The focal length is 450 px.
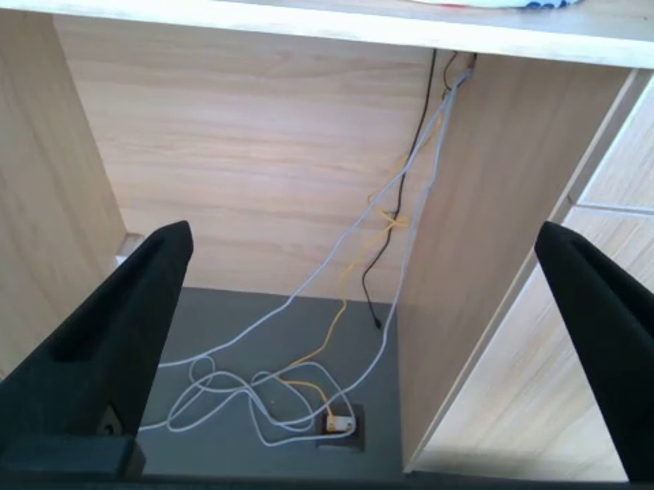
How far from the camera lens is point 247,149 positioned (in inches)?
37.44

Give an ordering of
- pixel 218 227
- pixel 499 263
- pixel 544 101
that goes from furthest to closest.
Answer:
pixel 218 227 → pixel 499 263 → pixel 544 101

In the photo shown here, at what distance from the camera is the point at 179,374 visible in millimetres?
1105

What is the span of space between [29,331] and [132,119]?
44.5cm

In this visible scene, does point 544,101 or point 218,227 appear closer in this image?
point 544,101

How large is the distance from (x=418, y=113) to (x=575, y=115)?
468 millimetres

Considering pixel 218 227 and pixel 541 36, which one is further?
pixel 218 227

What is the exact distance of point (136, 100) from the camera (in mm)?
893

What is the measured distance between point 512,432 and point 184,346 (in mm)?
786

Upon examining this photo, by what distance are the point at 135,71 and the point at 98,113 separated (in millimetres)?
137

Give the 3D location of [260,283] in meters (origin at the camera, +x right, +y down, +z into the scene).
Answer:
(-0.181, 0.108, 1.257)

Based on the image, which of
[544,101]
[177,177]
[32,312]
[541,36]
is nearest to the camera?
[541,36]

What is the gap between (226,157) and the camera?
0.97m

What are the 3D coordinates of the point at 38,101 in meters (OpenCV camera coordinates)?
(-0.496, -0.247, 0.792)

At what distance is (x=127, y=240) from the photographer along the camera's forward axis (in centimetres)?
113.6

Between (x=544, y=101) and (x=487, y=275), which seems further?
(x=487, y=275)

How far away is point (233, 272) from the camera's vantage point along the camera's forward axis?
4.046 ft

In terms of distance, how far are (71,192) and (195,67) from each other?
1.136 ft

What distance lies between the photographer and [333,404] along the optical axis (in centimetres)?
106.9

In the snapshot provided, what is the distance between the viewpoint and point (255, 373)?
1.11 m

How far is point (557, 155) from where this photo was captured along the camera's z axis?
0.44 meters

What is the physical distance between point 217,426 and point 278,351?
0.741ft

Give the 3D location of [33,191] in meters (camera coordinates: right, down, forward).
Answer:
(-0.504, -0.092, 0.788)
